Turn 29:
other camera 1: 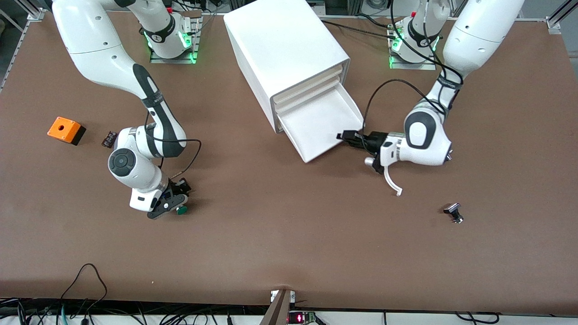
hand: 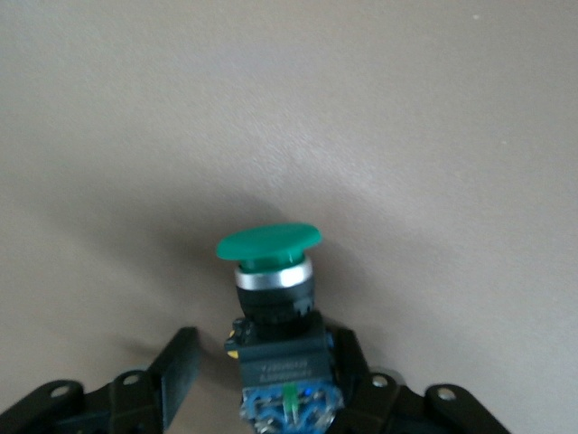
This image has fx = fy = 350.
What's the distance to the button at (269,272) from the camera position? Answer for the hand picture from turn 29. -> 0.122 metres
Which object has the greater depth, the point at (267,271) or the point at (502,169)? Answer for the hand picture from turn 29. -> the point at (502,169)
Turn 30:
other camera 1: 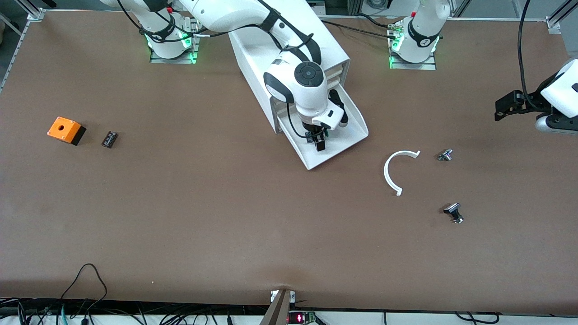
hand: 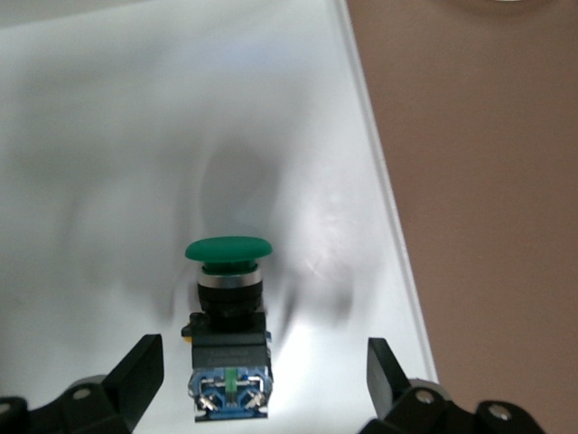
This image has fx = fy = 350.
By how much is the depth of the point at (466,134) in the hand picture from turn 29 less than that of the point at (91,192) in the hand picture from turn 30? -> 0.030 metres
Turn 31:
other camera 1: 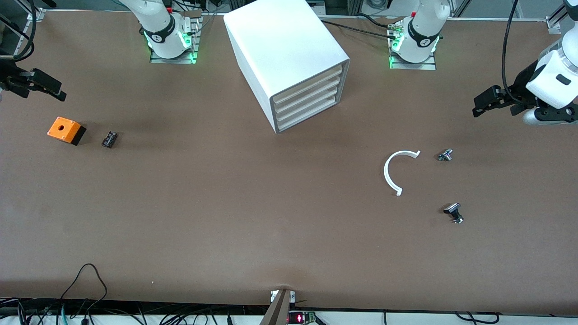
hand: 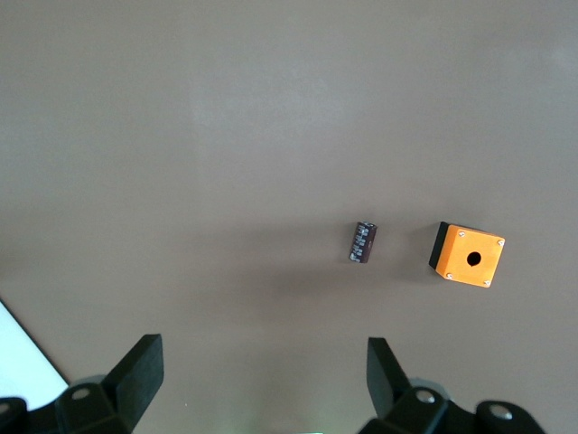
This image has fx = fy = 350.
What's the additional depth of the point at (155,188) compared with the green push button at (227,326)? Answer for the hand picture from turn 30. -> 0.026 metres
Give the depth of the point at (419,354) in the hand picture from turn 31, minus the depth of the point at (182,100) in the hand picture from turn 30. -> 0.429 metres
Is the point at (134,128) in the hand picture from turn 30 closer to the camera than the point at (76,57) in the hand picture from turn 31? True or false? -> true
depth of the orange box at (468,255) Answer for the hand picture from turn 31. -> 0.511 metres
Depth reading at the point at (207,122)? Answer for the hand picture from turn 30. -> 0.180 metres
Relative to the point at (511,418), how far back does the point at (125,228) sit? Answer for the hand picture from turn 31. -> 0.484 metres
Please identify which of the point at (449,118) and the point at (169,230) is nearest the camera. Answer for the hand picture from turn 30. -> the point at (169,230)
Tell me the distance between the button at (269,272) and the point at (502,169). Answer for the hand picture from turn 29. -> 0.109 metres
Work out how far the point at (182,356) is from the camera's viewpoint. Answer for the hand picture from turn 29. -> 0.139 metres
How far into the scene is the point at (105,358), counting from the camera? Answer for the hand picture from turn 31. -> 0.621 metres
